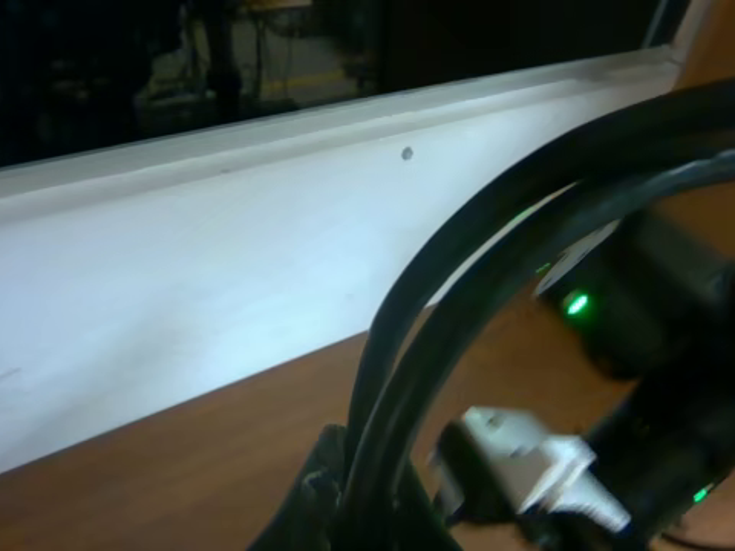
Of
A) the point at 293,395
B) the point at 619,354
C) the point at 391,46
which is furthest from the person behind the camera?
the point at 293,395

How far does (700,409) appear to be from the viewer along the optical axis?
21.2 cm

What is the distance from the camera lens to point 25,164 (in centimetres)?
48.5

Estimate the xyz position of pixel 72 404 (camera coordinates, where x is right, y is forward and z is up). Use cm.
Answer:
(-37.8, 63.2, -16.6)

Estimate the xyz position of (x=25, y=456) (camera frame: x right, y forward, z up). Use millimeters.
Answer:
(-449, 646, -238)

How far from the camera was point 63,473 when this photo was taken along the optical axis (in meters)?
0.65

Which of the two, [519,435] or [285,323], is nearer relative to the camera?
[519,435]

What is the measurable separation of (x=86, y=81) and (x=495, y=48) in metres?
0.54

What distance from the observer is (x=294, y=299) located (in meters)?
0.72

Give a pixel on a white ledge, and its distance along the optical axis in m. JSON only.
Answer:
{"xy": [153, 306], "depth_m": 0.601}

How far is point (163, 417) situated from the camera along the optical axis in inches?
28.28

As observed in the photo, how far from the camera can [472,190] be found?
767 mm

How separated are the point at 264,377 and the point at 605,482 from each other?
621mm

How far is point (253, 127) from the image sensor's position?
0.57 meters

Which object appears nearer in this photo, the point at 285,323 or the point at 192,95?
the point at 192,95

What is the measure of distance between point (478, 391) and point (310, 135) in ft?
1.54

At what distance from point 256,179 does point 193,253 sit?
0.12m

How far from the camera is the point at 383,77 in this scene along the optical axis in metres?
0.66
